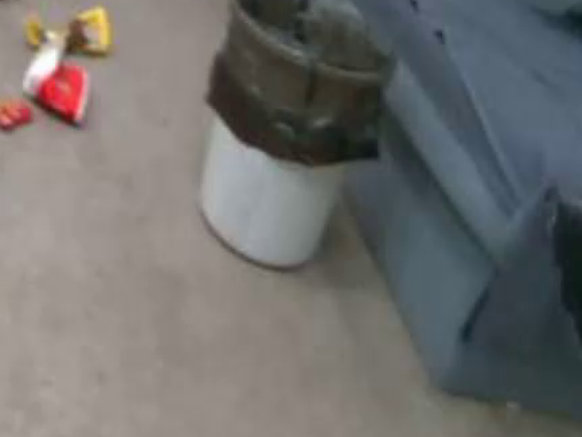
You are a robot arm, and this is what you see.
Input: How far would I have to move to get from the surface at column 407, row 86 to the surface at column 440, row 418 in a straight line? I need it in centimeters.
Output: 38.0
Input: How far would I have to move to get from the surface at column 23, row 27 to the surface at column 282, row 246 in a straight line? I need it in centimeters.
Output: 68.0
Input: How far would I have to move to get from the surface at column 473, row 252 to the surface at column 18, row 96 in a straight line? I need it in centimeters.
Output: 74.5
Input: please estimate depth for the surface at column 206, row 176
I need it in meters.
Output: 1.013
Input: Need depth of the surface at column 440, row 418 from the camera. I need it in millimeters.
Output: 915
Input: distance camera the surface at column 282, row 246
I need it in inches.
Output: 38.9
